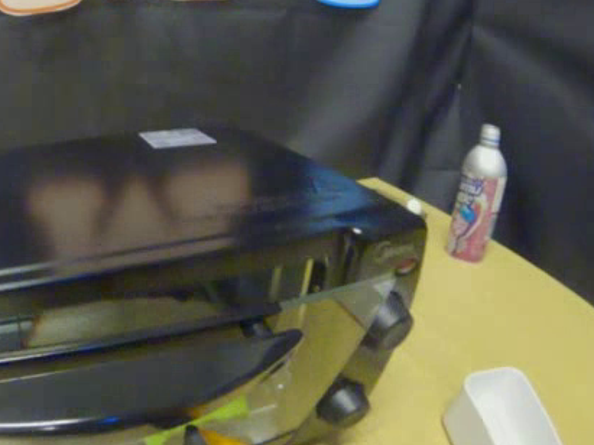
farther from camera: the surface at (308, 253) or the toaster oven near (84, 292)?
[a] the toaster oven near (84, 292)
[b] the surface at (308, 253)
[b]
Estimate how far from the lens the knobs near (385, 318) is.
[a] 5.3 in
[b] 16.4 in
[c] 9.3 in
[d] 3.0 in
[c]
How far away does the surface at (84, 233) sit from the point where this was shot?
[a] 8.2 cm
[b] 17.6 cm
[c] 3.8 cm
[b]
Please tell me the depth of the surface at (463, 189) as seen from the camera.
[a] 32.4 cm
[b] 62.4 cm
[b]
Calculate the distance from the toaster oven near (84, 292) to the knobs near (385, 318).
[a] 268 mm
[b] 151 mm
[b]
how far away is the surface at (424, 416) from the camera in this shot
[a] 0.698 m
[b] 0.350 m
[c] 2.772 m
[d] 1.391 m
[b]
